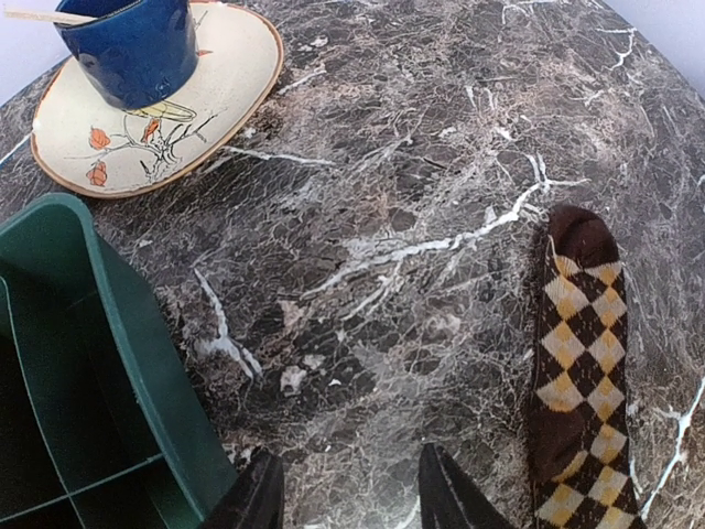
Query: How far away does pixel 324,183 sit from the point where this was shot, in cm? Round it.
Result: 23
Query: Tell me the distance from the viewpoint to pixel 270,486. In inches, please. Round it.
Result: 3
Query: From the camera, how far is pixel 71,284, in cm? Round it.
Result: 18
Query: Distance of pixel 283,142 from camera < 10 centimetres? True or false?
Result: false
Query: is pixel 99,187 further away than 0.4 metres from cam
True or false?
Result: false
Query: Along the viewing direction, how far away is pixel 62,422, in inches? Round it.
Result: 5
